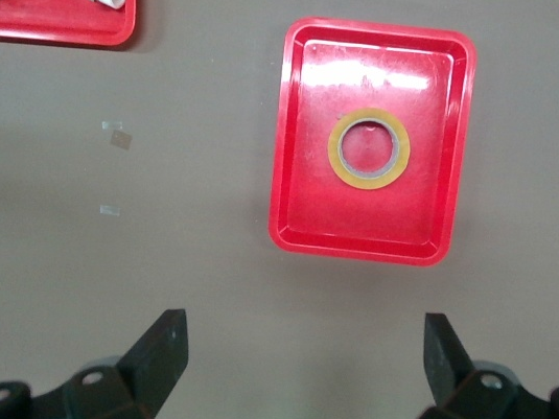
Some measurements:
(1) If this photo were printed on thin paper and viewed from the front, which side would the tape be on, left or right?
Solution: Right
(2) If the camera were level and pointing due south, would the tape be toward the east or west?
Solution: West
